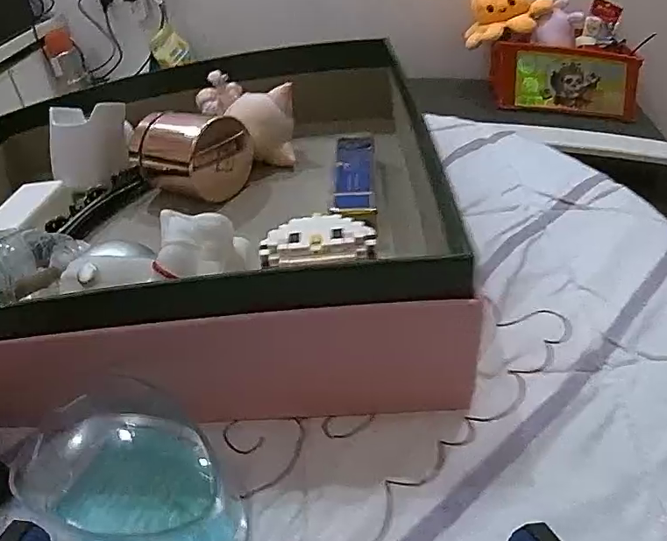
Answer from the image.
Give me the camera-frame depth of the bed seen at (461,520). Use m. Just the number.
0.136

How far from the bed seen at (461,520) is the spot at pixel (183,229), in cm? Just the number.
12.2

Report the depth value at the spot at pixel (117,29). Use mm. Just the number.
1266

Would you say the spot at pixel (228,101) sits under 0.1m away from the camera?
No

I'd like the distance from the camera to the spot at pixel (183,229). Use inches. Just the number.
6.6

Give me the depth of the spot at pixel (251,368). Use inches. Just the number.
6.1

